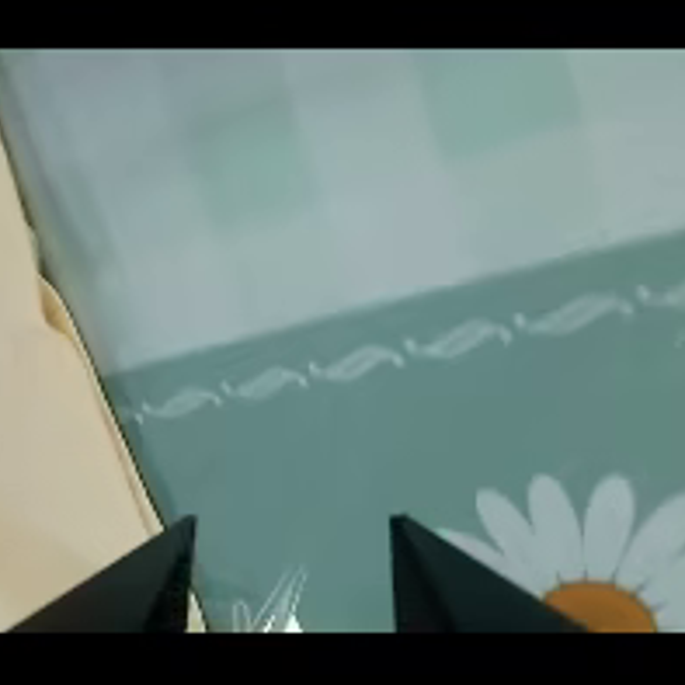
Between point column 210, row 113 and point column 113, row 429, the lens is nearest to point column 210, row 113.
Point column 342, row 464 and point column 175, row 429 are 7.0 cm apart.
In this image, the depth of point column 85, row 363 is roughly 31.9 cm.
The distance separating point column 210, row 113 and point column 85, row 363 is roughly 11.5 cm.
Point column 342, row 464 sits 29.7 cm from the camera.
